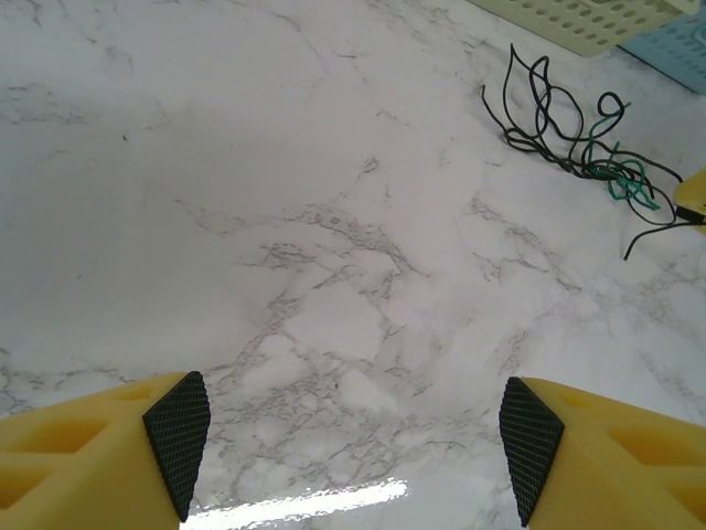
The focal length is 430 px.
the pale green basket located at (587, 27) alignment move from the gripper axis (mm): 182 right, then 72 up
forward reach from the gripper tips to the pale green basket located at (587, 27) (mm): 325
